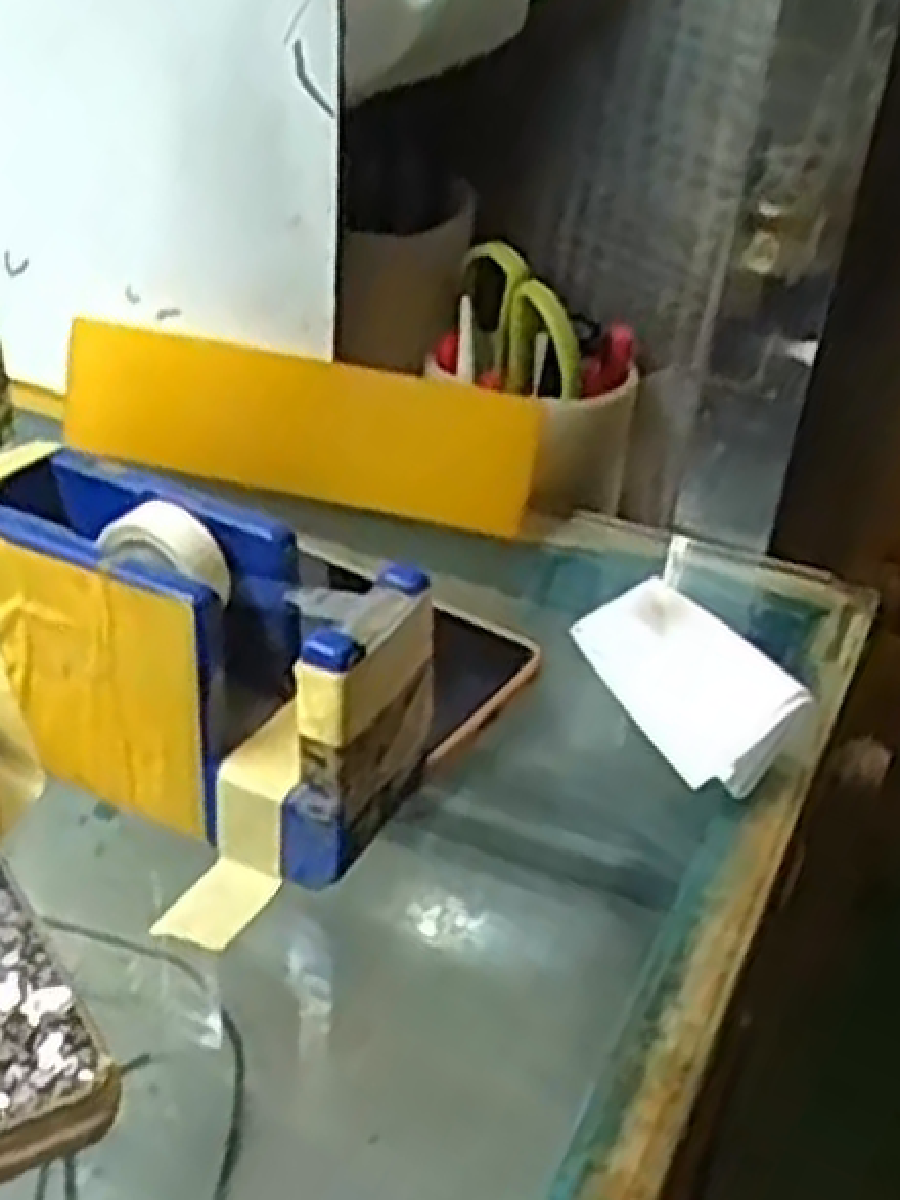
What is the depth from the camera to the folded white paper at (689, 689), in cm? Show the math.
Edges: (573, 625), (763, 777)
True size across the line of sight ~ 7.1 cm
Apparent size = sqrt((763 - 573)**2 + (777 - 625)**2) = 243 px
Focal length ~ 1440 px
Distance = focal length * true size / apparent size = 1440 * 7.1 / 243 = 42.1 cm
